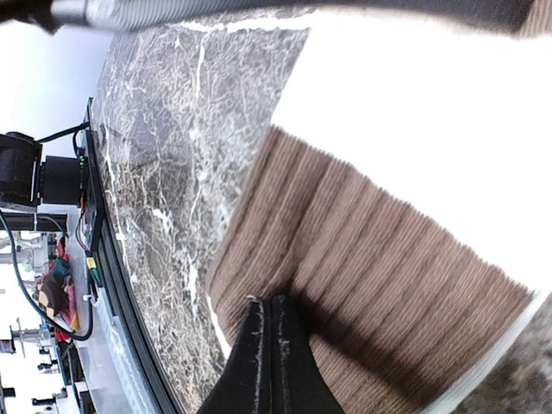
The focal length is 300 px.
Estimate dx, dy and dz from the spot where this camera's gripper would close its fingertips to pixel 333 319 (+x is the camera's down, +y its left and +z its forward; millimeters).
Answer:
(3, -19, 2)

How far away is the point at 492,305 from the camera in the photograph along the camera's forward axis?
0.169ft

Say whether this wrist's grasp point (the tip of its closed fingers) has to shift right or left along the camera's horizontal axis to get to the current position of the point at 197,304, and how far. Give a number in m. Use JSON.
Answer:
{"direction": "left", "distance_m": 0.036}

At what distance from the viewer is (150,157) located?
0.616ft

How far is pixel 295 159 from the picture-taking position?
0.309 ft

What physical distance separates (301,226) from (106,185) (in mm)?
263

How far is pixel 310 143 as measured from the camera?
0.090 m

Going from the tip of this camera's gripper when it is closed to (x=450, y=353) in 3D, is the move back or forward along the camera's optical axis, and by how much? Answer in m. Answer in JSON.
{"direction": "back", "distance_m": 0.023}

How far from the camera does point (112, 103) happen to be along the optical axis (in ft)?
0.969

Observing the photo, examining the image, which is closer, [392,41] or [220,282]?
[392,41]

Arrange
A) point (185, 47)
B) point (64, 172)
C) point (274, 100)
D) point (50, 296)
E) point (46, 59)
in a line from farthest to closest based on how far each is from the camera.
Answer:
point (50, 296) > point (46, 59) > point (64, 172) > point (185, 47) > point (274, 100)

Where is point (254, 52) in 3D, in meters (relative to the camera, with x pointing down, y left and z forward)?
(-0.065, 0.006, 0.112)

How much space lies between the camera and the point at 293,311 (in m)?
0.069

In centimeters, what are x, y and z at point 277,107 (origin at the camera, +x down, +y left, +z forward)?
(-3.6, -0.3, 10.1)

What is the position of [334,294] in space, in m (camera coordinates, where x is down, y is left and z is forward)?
(0.025, -0.020, 0.083)

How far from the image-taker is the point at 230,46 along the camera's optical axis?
125mm

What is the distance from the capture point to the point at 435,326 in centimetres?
6.1

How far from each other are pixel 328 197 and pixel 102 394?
0.490 m

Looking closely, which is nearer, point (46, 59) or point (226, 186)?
point (226, 186)

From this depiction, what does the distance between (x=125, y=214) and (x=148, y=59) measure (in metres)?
0.131

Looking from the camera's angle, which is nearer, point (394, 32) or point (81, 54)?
point (394, 32)

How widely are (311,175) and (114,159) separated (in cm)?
24.3

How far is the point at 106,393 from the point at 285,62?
17.75 inches

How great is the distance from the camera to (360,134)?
0.255ft

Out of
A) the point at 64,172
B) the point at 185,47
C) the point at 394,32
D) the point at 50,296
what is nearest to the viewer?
the point at 394,32

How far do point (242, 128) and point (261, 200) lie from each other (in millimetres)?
32

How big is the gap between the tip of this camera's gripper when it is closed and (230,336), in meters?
0.046
